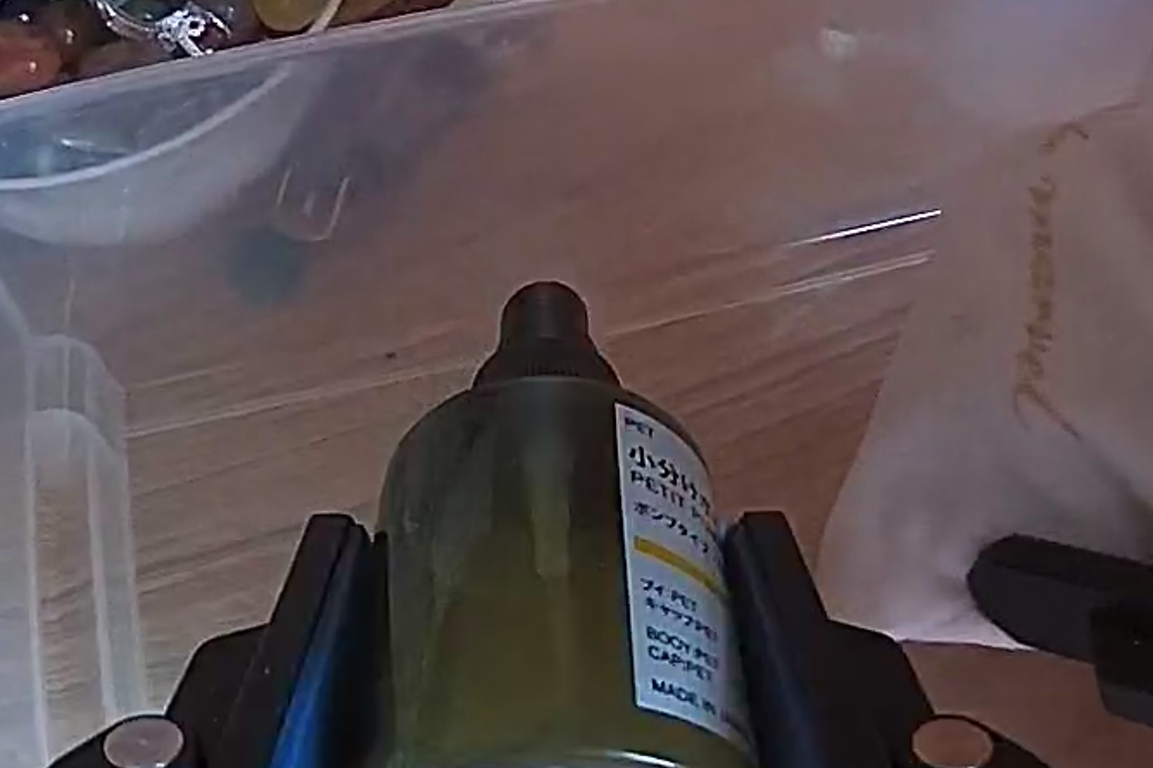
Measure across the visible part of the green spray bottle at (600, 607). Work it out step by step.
Real size ≈ 3.3 cm
Endpoints: (387, 631), (727, 593)
Apparent size = √((727 - 387)² + (631 - 593)²) = 342 px
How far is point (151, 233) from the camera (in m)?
0.191
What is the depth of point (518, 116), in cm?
18.1
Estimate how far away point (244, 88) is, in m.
0.163
